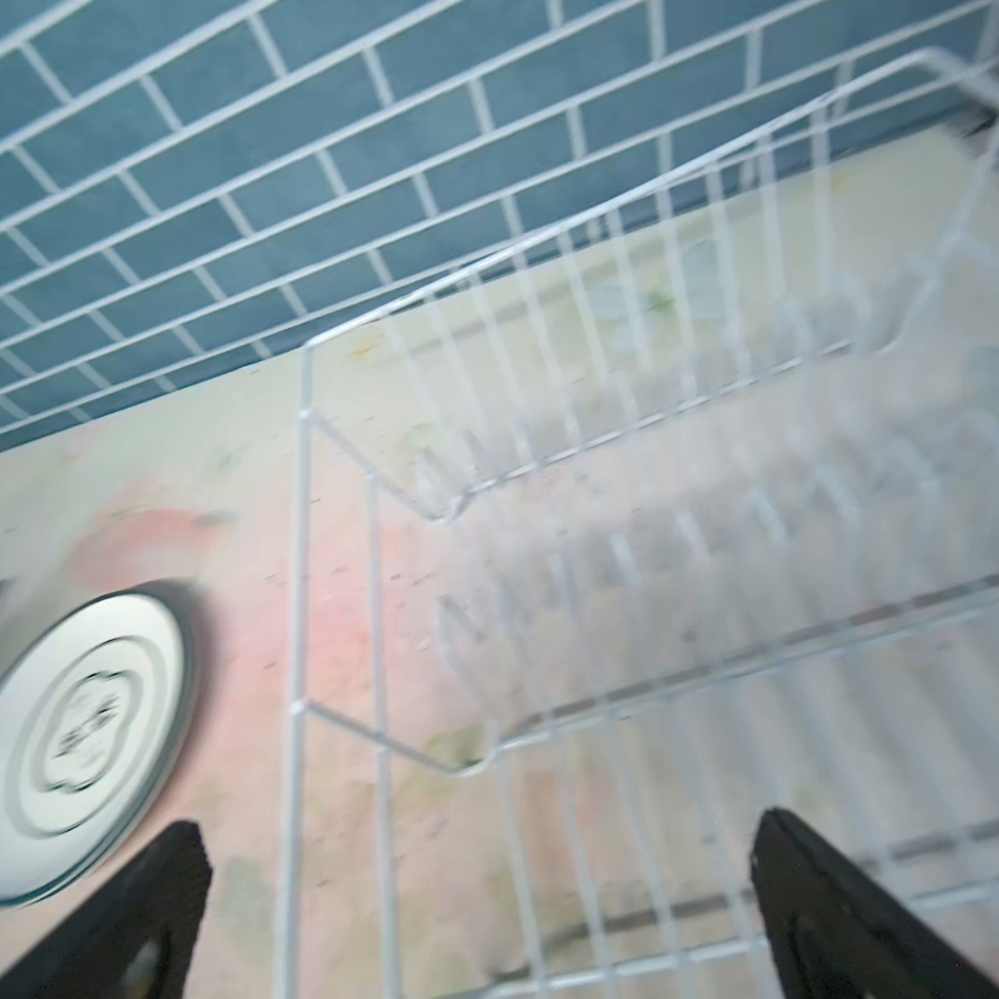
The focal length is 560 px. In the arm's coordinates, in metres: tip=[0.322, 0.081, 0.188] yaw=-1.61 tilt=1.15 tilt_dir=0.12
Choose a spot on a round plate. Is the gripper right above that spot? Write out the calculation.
Round plate: pixel (77, 733)
Spot straight below the gripper: (611, 924)
Offset right in the image ~ -0.349 m
Offset up in the image ~ 0.111 m
Image right, in the arm's axes = (cos(yaw), sin(yaw)) = (cos(-1.61), sin(-1.61)) = (-0.039, -0.999)
Image up, in the arm's axes = (-sin(yaw), cos(yaw)) = (0.999, -0.039)
Move = offset right * image right + offset up * image up = -0.349 * (-0.039, -0.999) + 0.111 * (0.999, -0.039) = (0.124, 0.344) m
Target = tip + move = (0.322, 0.081) + (0.124, 0.344) = (0.446, 0.425) m
Length of the move = sqrt(0.124**2 + 0.344**2) = 0.366 m
Lined up (within 0.02 m)? 0.366 >= 0.02, so no
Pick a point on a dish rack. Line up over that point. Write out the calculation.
Dish rack: pixel (792, 466)
Spot straight below the gripper: (611, 924)
Offset right in the image ~ 0.129 m
Offset up in the image ~ 0.190 m
Image right, in the arm's axes = (cos(yaw), sin(yaw)) = (cos(-1.61), sin(-1.61)) = (-0.039, -0.999)
Image up, in the arm's axes = (-sin(yaw), cos(yaw)) = (0.999, -0.039)
Move = offset right * image right + offset up * image up = 0.129 * (-0.039, -0.999) + 0.190 * (0.999, -0.039) = (0.185, -0.136) m
Target = tip + move = (0.322, 0.081) + (0.185, -0.136) = (0.507, -0.055) m
Length of the move = sqrt(0.185**2 + (-0.136)**2) = 0.230 m
Lined up before the move (within 0.02 m)? 0.230 >= 0.02, so no
